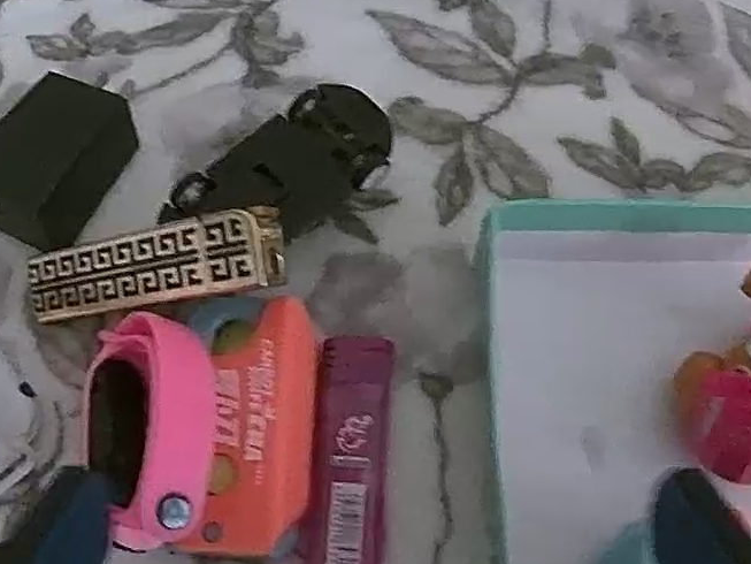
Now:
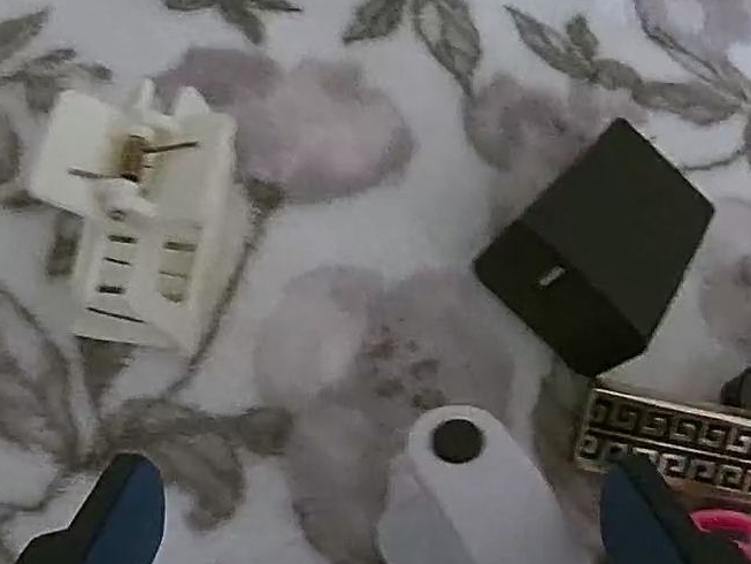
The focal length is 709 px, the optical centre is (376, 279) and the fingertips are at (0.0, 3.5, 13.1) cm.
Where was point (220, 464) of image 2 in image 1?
out of view
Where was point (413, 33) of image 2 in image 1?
out of view
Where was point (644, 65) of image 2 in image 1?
[134, 23]
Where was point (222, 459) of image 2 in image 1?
out of view
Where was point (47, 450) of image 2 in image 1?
out of view
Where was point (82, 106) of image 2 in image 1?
out of view
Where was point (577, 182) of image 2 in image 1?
out of view
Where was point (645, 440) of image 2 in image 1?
[64, 282]
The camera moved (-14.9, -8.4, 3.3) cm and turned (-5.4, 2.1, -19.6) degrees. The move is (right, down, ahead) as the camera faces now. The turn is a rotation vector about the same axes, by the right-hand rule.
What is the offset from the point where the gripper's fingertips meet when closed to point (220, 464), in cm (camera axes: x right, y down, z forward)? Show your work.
Same point in image 1: out of view, so can't triangulate
Depth ~ 14.7 cm
Right of the camera ~ -3.4 cm
Down from the camera ~ 4.0 cm
Offset = (right, down, depth) - fingertips = (-3.4, 4.0, 14.7) - (0.0, 3.5, 13.1) = (-3.4, 0.5, 1.6) cm
Between the fingers? maybe
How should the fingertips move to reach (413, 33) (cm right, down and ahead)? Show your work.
Same point in image 1: out of view, so can't triangulate
Depth ~ 19.4 cm
Right of the camera ~ 1.0 cm
Down from the camera ~ -7.0 cm
Offset = (right, down, depth) - fingertips = (1.0, -7.0, 19.4) - (0.0, 3.5, 13.1) = (1.0, -10.5, 6.3) cm
Between the fingers? no
